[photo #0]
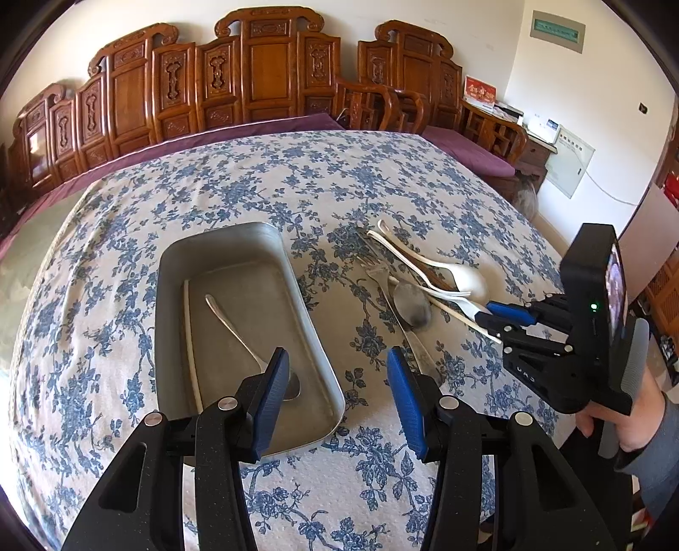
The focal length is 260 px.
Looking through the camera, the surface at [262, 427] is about 7.4 cm away.
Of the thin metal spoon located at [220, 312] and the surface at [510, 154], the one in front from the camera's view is the thin metal spoon located at [220, 312].
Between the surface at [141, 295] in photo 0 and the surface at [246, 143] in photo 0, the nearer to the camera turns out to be the surface at [141, 295] in photo 0.
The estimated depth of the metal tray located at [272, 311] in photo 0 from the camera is 24.6 cm.
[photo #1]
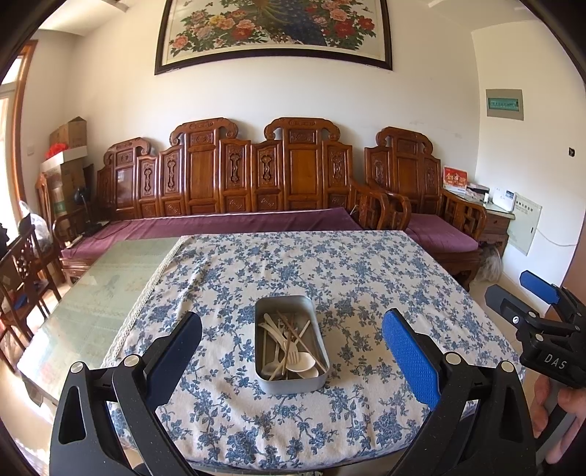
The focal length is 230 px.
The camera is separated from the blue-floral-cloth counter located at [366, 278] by 63.3 cm.
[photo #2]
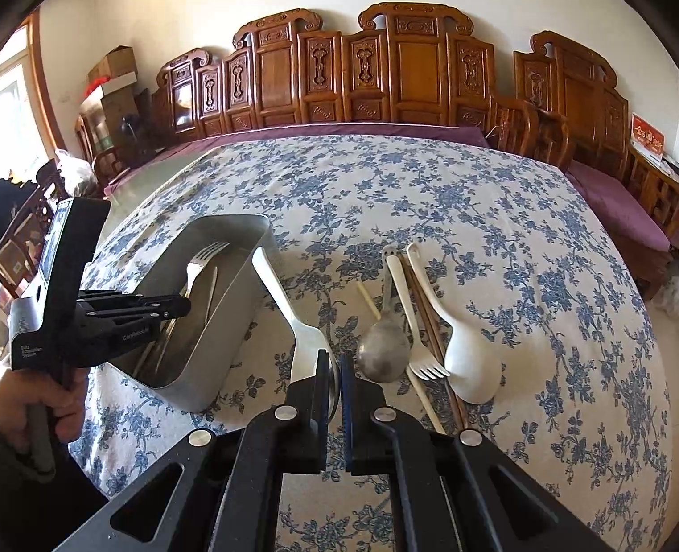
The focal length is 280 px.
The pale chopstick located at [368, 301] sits 25.5 cm from the camera.
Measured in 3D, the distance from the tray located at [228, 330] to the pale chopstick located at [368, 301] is 12.9 cm.
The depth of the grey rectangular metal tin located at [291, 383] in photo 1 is 30.7 cm.
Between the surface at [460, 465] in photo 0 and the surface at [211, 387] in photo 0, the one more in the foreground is the surface at [460, 465] in photo 0.
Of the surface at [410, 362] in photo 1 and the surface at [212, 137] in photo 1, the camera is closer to the surface at [410, 362] in photo 1.
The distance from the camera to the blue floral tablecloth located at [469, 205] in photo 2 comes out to 36.6 cm.
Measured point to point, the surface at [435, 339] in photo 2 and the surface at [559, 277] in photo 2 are 19.6 cm apart.
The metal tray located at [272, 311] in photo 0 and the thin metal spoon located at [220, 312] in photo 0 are 5.3 cm apart.
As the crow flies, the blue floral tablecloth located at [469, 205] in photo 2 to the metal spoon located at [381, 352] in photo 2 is 27.7 cm.
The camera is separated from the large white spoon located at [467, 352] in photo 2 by 18.4 cm.
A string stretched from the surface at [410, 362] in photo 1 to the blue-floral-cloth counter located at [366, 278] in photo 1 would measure 57.9 cm.
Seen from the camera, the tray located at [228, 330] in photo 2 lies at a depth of 21.4 cm.
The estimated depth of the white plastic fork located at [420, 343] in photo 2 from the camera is 21.8 cm.
